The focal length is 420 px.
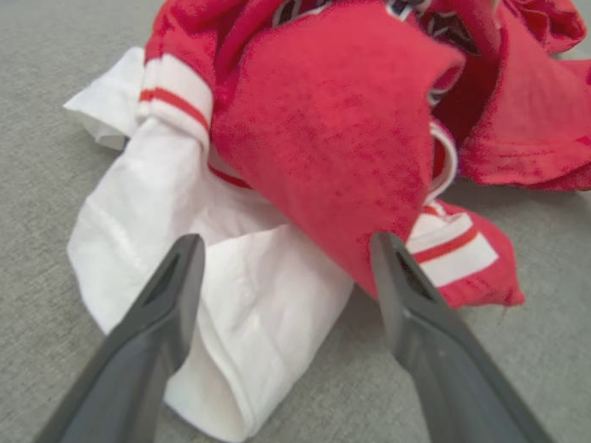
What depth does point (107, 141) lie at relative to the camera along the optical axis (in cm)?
18.0

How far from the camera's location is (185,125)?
12.5 cm

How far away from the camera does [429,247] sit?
0.138 metres

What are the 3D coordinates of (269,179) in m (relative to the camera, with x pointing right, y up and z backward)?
(-0.008, 0.013, -0.129)

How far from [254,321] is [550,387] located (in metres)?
0.137

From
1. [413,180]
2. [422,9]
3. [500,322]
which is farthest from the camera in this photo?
[500,322]

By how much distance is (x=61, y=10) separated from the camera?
27.9cm

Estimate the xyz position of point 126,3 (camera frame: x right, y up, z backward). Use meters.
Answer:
(-0.125, 0.161, -0.303)

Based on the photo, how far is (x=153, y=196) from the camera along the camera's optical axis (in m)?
0.121

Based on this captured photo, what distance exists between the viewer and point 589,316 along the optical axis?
8.32 inches

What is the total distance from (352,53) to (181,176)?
0.199 ft

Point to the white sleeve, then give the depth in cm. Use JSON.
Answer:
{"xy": [264, 300], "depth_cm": 12.9}

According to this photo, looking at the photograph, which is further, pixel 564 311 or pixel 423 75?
pixel 564 311

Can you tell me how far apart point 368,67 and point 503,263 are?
0.276ft

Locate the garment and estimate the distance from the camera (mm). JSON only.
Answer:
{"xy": [332, 102], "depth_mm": 113}

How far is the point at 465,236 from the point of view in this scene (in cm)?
14.2

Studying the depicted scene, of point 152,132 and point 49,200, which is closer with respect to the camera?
point 152,132

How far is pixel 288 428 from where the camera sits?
130mm

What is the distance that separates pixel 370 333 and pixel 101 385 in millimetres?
112
